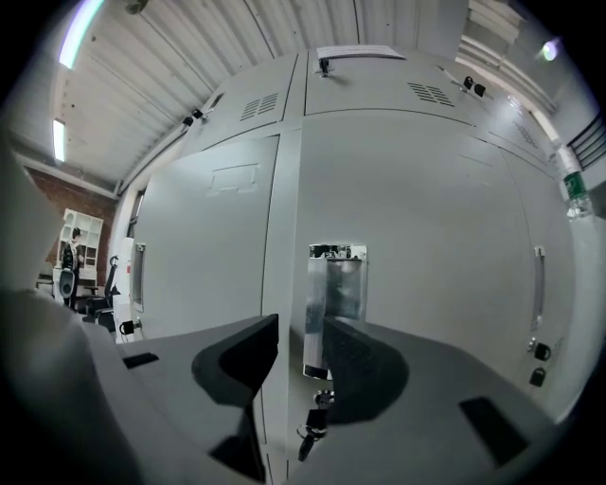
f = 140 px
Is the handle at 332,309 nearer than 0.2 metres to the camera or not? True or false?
True.

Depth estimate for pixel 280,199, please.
About 0.133 metres.

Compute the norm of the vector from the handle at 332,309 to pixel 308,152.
About 0.150 metres.

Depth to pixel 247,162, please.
About 0.153 metres.

